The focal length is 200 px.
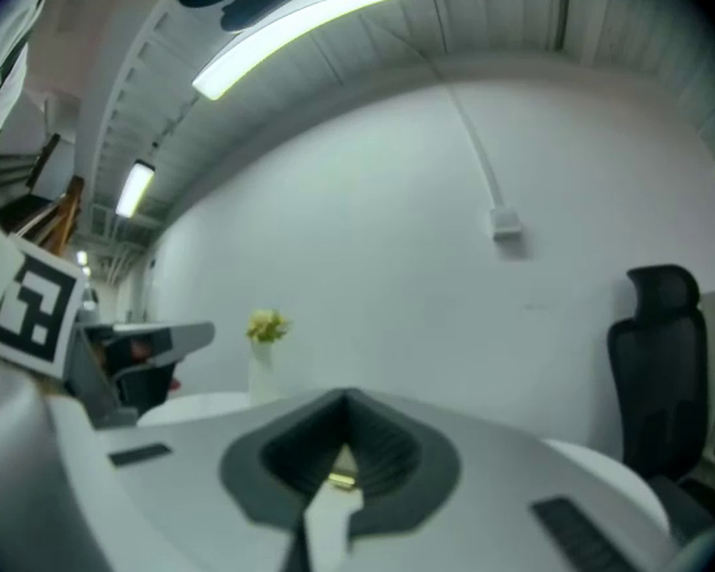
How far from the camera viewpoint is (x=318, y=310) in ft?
2.52

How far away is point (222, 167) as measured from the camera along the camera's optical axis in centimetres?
145.4

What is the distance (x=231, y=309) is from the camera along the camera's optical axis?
101.7 cm

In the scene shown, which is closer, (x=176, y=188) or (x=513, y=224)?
(x=513, y=224)

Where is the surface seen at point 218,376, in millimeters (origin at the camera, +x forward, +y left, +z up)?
(1003, 867, -567)

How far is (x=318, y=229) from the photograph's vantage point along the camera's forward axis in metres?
0.84

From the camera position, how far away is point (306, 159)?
958mm

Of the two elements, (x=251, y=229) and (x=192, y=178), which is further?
(x=192, y=178)

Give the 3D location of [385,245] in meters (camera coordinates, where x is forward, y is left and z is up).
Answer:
(0.698, -0.101, 0.146)

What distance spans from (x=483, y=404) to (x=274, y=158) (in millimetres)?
1614

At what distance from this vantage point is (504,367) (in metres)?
0.48

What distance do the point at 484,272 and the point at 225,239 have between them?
144.6 cm

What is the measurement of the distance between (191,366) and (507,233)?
80.10 inches

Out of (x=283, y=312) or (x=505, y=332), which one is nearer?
(x=505, y=332)

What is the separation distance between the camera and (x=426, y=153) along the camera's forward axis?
687 mm

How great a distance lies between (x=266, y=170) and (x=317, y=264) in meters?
0.84

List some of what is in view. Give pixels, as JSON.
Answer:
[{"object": "gold clasp", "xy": [341, 480]}]

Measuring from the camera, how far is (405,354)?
1.997ft
